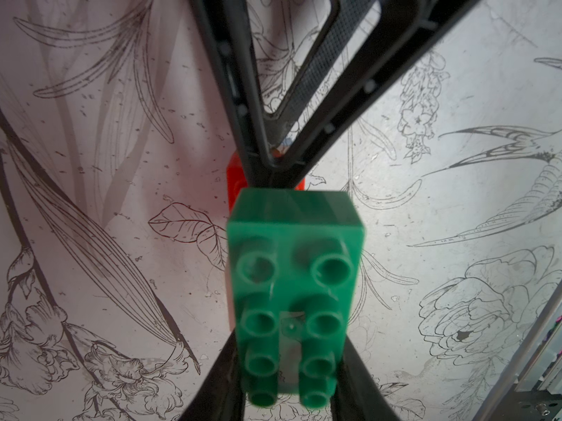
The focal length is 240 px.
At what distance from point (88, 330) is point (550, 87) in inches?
14.57

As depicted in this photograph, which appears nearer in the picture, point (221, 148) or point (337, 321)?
point (337, 321)

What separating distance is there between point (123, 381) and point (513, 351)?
1.300 ft

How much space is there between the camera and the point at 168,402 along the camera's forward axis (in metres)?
0.247

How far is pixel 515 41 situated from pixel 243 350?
203 millimetres

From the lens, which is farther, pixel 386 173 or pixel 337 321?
pixel 386 173

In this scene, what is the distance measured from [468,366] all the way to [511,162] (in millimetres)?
219

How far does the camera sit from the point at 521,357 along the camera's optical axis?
0.250 m

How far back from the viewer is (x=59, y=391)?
0.231 m

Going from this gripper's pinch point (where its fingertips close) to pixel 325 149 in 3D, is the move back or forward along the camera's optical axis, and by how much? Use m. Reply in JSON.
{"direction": "back", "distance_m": 0.020}

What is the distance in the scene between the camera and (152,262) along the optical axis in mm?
178

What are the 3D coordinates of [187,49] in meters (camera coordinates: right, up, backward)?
(-0.049, 0.079, -0.125)

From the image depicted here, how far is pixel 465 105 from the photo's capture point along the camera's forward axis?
142 millimetres

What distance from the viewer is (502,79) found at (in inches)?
5.39

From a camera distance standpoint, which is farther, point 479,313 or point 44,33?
point 479,313

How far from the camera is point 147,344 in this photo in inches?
8.33

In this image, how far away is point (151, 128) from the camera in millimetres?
140

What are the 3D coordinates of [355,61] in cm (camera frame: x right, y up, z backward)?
(2.0, 3.8, -6.3)

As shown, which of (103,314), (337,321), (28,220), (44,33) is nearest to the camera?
(337,321)

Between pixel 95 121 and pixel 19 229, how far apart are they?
3.64 inches

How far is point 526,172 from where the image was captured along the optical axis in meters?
0.162

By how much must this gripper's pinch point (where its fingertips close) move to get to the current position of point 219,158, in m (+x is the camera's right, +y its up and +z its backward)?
(-0.042, 0.080, -0.053)

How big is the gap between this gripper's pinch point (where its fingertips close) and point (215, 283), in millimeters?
108

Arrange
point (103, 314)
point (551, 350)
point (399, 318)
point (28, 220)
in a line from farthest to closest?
1. point (551, 350)
2. point (399, 318)
3. point (103, 314)
4. point (28, 220)

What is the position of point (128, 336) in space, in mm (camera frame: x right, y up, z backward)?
(-128, -99, -206)

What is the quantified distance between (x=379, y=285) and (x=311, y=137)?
0.548 ft

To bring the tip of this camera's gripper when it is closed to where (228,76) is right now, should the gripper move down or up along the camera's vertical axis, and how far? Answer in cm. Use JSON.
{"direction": "up", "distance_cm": 8.0}
